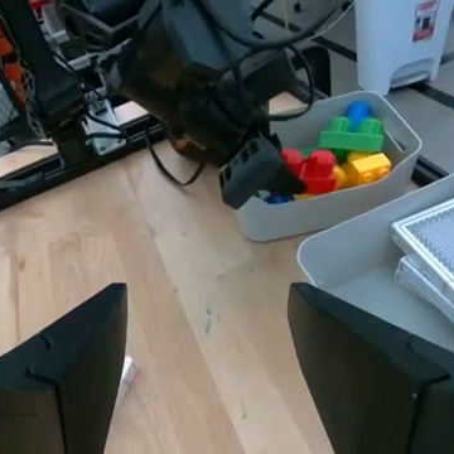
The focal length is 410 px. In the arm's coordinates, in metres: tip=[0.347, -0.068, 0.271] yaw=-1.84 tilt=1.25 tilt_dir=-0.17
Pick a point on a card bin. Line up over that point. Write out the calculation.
Card bin: at (368, 270)
Spot straight below the gripper: below the picture
Offset right in the picture ≈ 0.118 m
Offset up in the picture ≈ 0.205 m
Picture right, in the arm's axes = (cos(yaw), sin(yaw)) = (cos(-1.84), sin(-1.84)) = (-0.266, -0.964)
Picture up, in the arm's axes = (-sin(yaw), cos(yaw)) = (0.964, -0.266)
Move = offset right × picture right + offset up × picture up = 0.118 × (-0.266, -0.964) + 0.205 × (0.964, -0.266) = (0.166, -0.168) m
Goal = tip + move = (0.347, -0.068) + (0.166, -0.168) = (0.513, -0.236) m
Distance to move = √(0.166² + (-0.168)²) = 0.236 m
Lined up before moving (within 0.02 m)? 0.236 ≥ 0.02, so no
